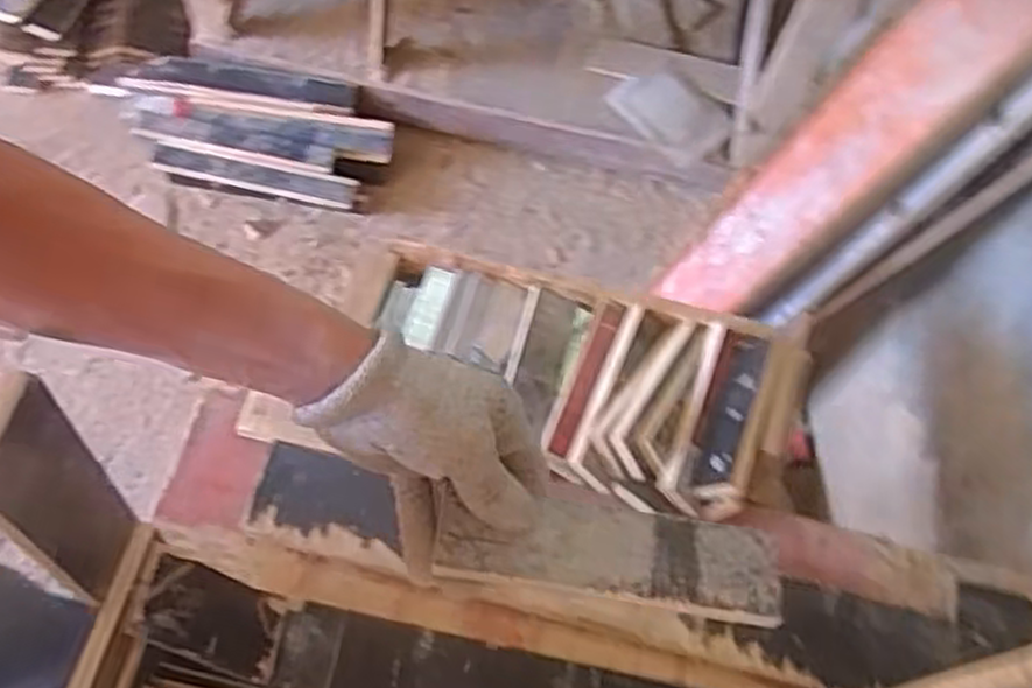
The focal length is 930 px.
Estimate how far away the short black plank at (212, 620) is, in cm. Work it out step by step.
Endpoints: (143, 600), (279, 642)
True size ≈ 10.3 cm
Apparent size = sqrt((279 - 143)^2 + (642 - 600)^2) = 142 px
Distance = focal length * true size / apparent size = 930 * 10.3 / 142 = 67.5 cm
